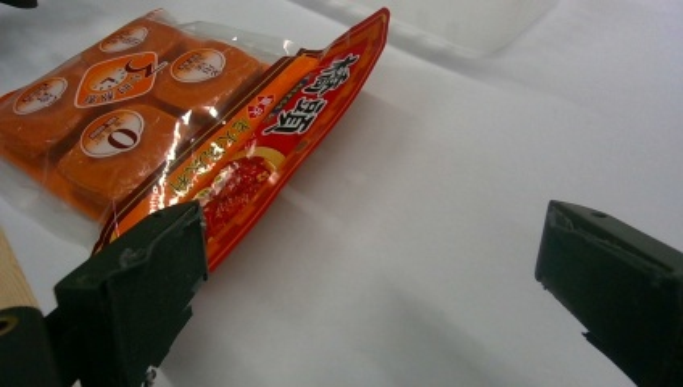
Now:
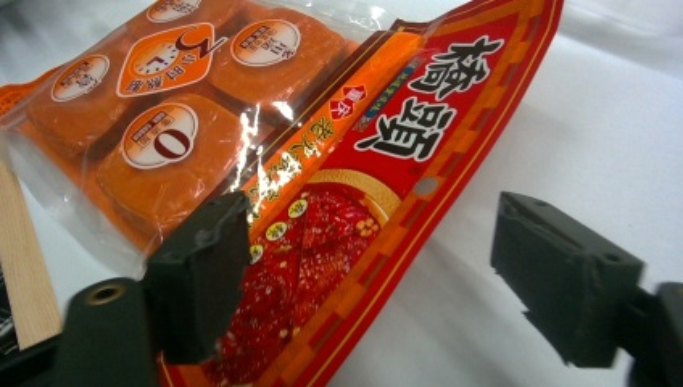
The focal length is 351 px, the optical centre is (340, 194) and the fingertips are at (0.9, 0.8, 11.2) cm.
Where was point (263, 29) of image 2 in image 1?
[196, 56]
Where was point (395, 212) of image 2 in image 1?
[280, 164]
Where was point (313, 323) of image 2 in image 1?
[221, 232]
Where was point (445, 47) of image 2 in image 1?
[329, 64]
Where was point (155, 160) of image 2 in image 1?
[109, 150]
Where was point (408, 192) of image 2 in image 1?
[290, 152]
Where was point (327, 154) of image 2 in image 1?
[244, 140]
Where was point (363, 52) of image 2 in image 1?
[273, 71]
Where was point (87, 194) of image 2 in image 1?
[48, 186]
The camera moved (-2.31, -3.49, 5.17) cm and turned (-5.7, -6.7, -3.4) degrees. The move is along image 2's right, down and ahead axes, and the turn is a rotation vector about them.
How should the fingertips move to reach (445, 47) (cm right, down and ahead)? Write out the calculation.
Match in image 1: (329, 64)
Lens distortion: small
Corrected for the turn = (329, 64) rotated by (5.7, 6.7, 3.4) degrees = (380, 23)
Shift in x = 380 − 445 = -65 px
Pixels from centre = 380 − 340 = 40 px
Depth = (focal length × move right − pixels from centre × move ahead) ÷ shift = (351 × (-2.31) − 40 × 5.17) ÷ (-65) = (-810.81 − 206.8) ÷ (-65) = -1017.61 ÷ (-65) = 15.7 cm
Right of the camera = (x − centre x) × depth ÷ focal length = (445 − 340) × 15.7 ÷ 351 = 4.7 cm
Down from the camera = (y − centre y) × depth ÷ focal length = (47 − 194) × 15.7 ÷ 351 = -6.6 cm
Offset = (right, down, depth) − fingertips = (4.7, -6.6, 15.7) − (0.9, 0.8, 11.2) = (3.8, -7.4, 4.5) cm
Between the fingers? no
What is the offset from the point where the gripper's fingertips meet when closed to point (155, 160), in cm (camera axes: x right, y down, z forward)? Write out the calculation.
Match in image 1: (109, 150)
Lens distortion: small
Corrected for the turn = (109, 150) rotated by (5.7, 6.7, 3.4) degrees = (164, 106)
Shift in y = 106 − 160 = -54 px
Pixels from centre = 106 − 194 = -88 px
Depth = (focal length × move down − pixels from centre × move ahead) ÷ shift = (351 × (-3.49) − (-88) × 5.17) ÷ (-54) = (-1224.99 − (-454.96)) ÷ (-54) = -770.03 ÷ (-54) = 14.3 cm
Right of the camera = (x − centre x) × depth ÷ focal length = (155 − 340) × 14.3 ÷ 351 = -7.5 cm
Down from the camera = (y − centre y) × depth ÷ focal length = (160 − 194) × 14.3 ÷ 351 = -1.4 cm
Offset = (right, down, depth) − fingertips = (-7.5, -1.4, 14.3) − (0.9, 0.8, 11.2) = (-8.4, -2.2, 3.1) cm
Between the fingers? no
